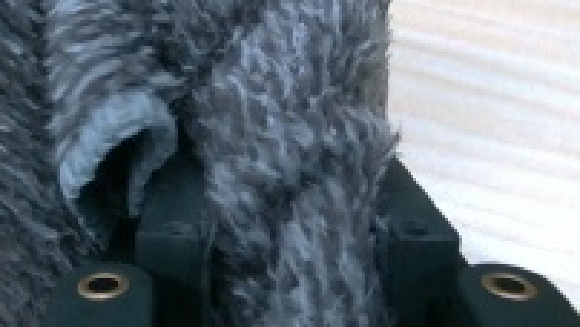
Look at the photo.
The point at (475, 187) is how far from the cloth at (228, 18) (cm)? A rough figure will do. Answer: That's roughly 13 cm.
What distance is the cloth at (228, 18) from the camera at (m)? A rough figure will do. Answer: It's about 0.08 m away.
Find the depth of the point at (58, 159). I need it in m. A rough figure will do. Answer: It's roughly 0.08 m from the lens.
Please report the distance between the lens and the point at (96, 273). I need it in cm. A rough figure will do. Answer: Approximately 7 cm.
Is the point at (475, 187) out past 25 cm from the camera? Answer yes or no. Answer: No
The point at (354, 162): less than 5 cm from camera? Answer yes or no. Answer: No
